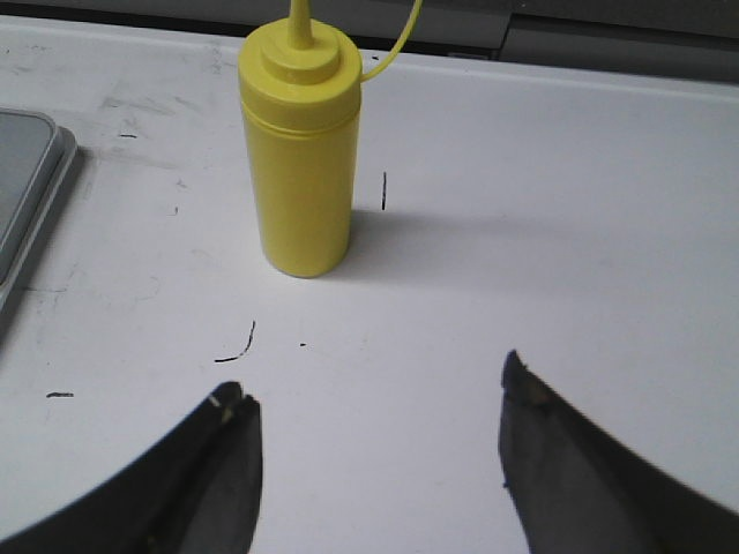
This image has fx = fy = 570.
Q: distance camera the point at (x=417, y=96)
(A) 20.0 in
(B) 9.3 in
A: (A)
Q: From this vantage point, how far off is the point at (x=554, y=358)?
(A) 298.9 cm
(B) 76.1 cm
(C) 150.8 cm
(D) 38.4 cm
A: (D)
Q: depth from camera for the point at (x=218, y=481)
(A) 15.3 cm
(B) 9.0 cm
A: (B)
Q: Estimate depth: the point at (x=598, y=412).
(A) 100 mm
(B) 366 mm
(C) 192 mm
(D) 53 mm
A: (B)
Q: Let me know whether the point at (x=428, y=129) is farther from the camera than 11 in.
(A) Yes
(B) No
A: (A)
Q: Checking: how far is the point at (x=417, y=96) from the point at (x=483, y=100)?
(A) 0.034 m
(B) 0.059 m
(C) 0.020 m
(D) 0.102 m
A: (B)
